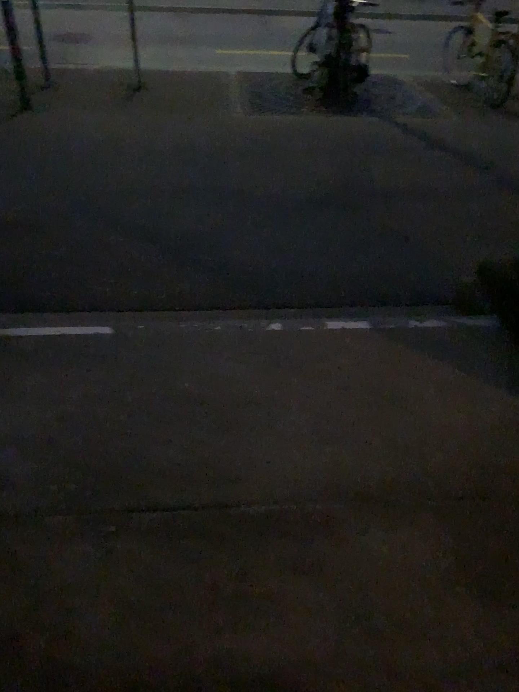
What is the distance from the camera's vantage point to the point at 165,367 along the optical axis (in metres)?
2.14

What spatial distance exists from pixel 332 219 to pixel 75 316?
1.89m

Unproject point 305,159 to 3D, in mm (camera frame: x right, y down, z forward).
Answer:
(384, -1461, 4668)

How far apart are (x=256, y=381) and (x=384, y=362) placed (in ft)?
1.65

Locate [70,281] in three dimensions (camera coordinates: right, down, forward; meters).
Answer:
(-0.97, -0.30, 2.95)

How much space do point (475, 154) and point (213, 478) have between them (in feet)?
13.9

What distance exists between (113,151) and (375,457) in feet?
12.3

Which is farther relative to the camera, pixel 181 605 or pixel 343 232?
pixel 343 232

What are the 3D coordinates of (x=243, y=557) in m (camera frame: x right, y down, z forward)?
(-0.04, 0.57, 1.50)

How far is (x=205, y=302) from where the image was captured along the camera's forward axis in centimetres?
283

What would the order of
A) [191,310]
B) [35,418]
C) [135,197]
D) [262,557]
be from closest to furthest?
[262,557], [35,418], [191,310], [135,197]

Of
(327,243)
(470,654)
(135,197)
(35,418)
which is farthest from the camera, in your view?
(135,197)

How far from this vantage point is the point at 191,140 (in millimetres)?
4969

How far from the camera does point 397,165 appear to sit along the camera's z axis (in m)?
4.61

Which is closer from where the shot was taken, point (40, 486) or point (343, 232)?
point (40, 486)

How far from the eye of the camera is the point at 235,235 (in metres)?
3.44

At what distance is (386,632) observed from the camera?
4.44 feet

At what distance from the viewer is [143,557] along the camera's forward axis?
1496 mm

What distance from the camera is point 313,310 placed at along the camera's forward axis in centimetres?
256

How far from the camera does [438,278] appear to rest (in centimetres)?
309

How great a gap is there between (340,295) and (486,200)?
182 centimetres

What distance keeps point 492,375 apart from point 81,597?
1589mm

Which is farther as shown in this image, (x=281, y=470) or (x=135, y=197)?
(x=135, y=197)
